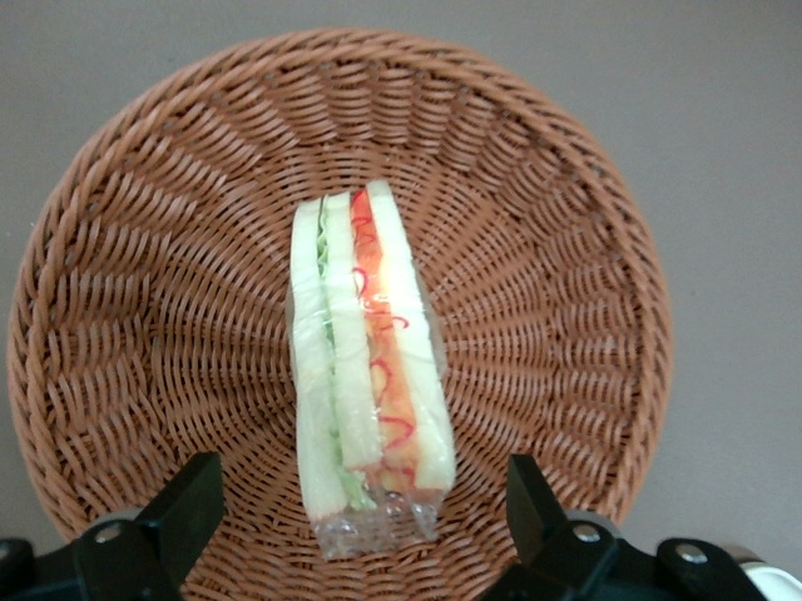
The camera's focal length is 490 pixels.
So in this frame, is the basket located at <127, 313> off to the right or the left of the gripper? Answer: left
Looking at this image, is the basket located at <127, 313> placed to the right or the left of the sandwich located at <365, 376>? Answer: left
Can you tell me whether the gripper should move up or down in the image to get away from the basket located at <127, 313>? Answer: down
